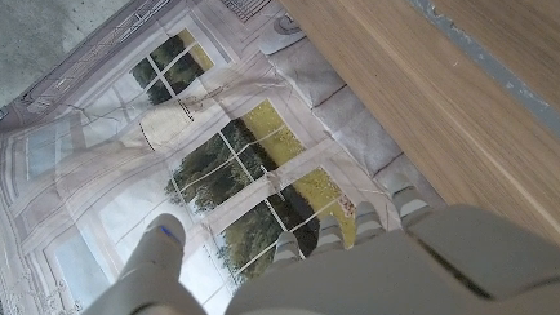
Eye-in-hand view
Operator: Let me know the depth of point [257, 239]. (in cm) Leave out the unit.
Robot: 48.1
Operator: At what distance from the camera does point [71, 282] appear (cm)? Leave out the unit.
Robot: 54.8
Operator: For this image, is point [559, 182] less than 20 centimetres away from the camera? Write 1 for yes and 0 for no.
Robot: 0
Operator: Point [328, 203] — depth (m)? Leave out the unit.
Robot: 0.507
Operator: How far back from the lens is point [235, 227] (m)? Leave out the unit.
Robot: 0.497
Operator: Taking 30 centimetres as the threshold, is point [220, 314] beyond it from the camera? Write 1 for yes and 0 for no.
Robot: 1
